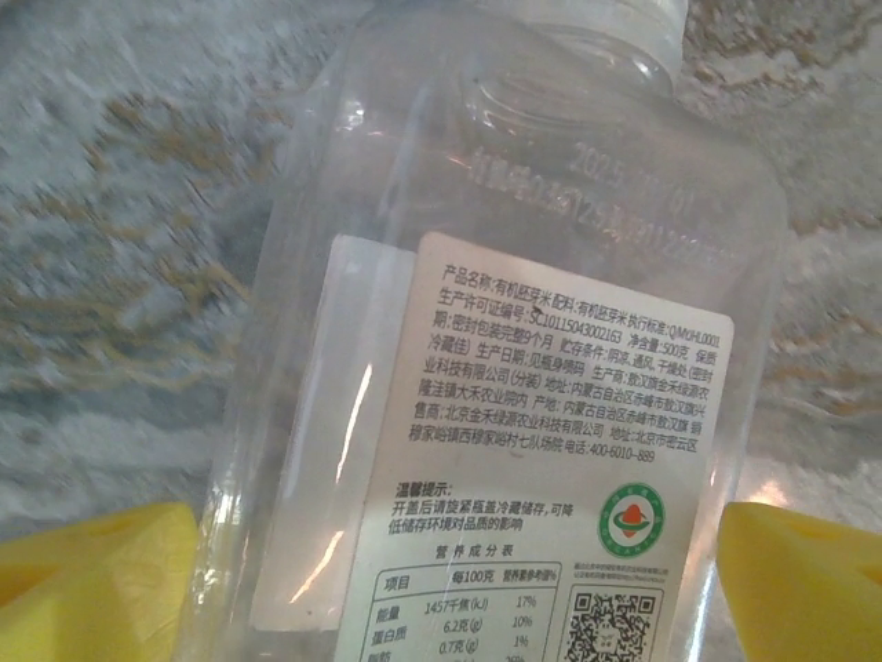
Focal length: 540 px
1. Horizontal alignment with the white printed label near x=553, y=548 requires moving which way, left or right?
Right
